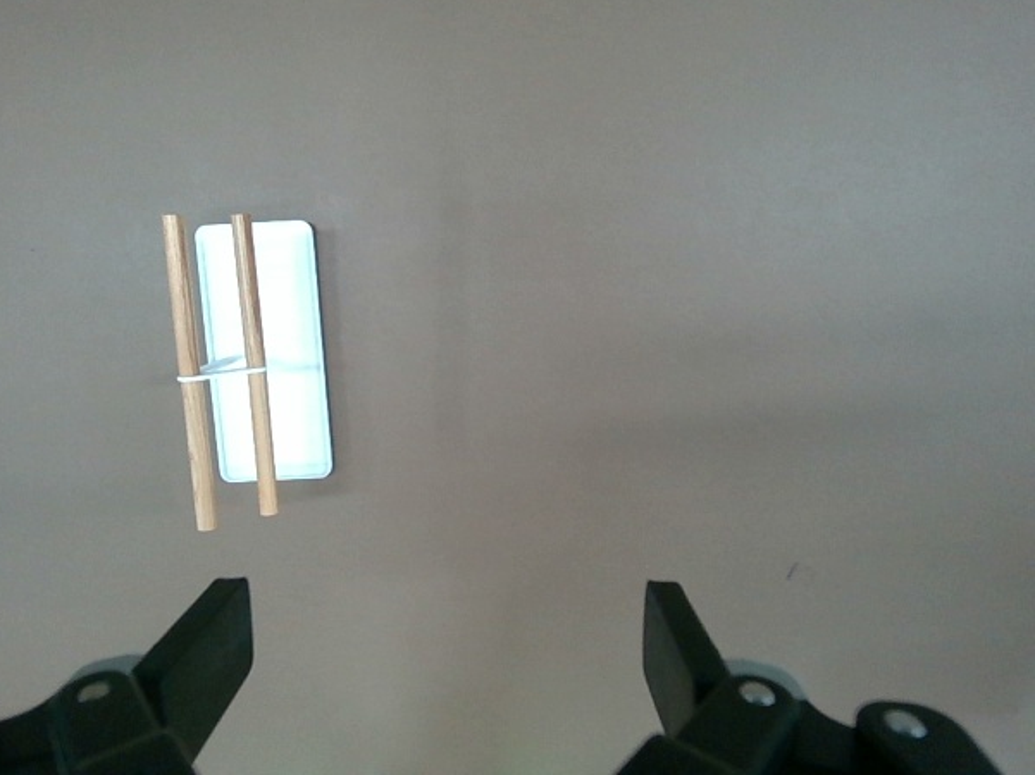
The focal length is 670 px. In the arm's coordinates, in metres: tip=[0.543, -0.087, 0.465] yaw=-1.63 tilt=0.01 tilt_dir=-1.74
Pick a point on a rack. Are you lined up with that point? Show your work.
Rack: pixel (254, 364)
Going straight down, the gripper lands at: (473, 390)
Error right in the picture ≈ -0.171 m
Error up in the picture ≈ 0.038 m
Picture right, in the arm's axes = (cos(yaw), sin(yaw)) = (cos(-1.63), sin(-1.63)) = (-0.059, -0.998)
Picture up, in the arm's axes = (-sin(yaw), cos(yaw)) = (0.998, -0.059)
Move = error right · picture right + error up · picture up = -0.171 · (-0.059, -0.998) + 0.038 · (0.998, -0.059) = (0.048, 0.168) m
New position = tip + move = (0.543, -0.087) + (0.048, 0.168) = (0.591, 0.081) m
Distance to move = √(0.048² + 0.168²) = 0.175 m
Lined up (within 0.02 m)? 0.175 ≥ 0.02, so no
